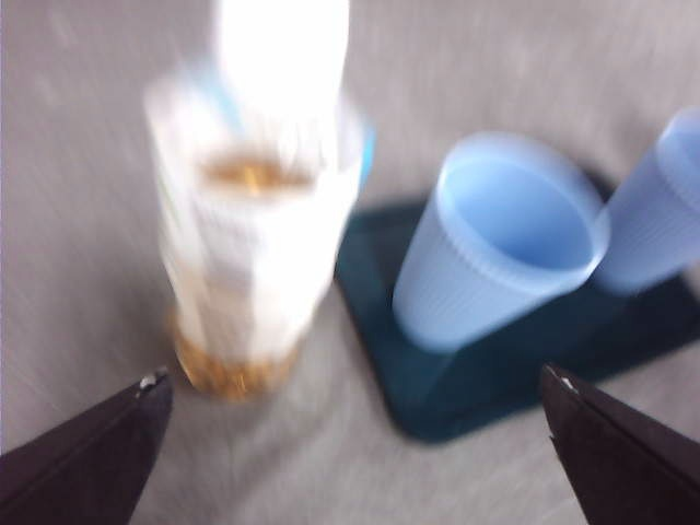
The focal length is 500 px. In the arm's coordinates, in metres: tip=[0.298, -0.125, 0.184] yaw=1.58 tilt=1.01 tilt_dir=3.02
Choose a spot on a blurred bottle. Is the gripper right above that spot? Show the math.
Blurred bottle: at (258, 220)
Spot straight below the gripper: (299, 506)
Offset right in the image: about -0.031 m
Offset up in the image: about 0.037 m
Image right, in the arm's axes = (cos(yaw), sin(yaw)) = (cos(1.58), sin(1.58)) = (-0.009, 1.000)
Image up, in the arm's axes = (-sin(yaw), cos(yaw)) = (-1.000, -0.009)
Move = offset right * image right + offset up * image up = -0.031 * (-0.009, 1.000) + 0.037 * (-1.000, -0.009) = (-0.037, -0.031) m
Goal = tip + move = (0.298, -0.125) + (-0.037, -0.031) = (0.261, -0.156) m
Distance to move = sqrt((-0.037)^2 + (-0.031)^2) = 0.048 m
Lined up (within 0.02 m)? 0.048 >= 0.02, so no
